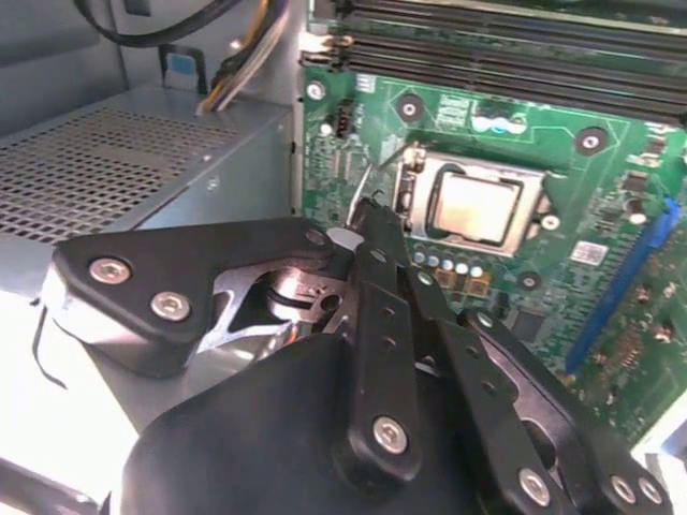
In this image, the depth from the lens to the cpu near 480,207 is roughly 0.197 meters.
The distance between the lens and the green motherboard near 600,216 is 0.190 meters.
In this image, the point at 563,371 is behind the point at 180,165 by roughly 0.087 meters.
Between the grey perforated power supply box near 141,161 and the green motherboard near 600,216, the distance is 0.195 meters.
